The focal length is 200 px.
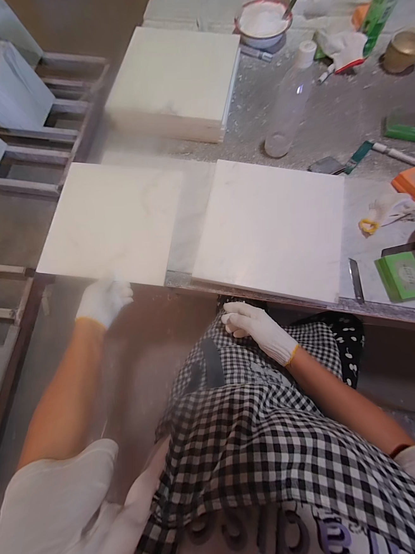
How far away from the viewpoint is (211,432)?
0.677 ft

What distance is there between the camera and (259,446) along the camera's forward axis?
0.597ft

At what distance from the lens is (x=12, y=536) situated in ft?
0.619

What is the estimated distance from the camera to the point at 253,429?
21.1 centimetres

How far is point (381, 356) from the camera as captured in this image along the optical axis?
1458 millimetres

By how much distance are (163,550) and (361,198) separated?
0.650 m

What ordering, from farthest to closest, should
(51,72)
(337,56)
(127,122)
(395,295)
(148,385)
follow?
(51,72)
(148,385)
(337,56)
(127,122)
(395,295)

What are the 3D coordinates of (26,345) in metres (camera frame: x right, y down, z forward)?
(-1.022, 0.387, 1.153)

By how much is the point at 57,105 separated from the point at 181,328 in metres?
1.750

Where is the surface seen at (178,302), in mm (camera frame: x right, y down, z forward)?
(-178, 153, 1248)

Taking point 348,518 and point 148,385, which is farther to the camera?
point 148,385

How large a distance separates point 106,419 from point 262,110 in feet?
4.963

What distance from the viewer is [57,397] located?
310 millimetres

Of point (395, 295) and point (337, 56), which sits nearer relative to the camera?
point (395, 295)

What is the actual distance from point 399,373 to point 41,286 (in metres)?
2.385

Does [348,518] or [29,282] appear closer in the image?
[348,518]

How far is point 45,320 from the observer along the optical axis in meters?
1.235

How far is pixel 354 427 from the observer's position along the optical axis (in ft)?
0.998

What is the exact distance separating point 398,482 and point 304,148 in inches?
26.05

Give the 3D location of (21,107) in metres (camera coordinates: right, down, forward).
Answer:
(-1.151, -1.046, 1.264)

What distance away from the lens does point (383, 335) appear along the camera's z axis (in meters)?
1.389

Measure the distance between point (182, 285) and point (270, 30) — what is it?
0.783 meters

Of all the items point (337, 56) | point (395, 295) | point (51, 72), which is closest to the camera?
point (395, 295)
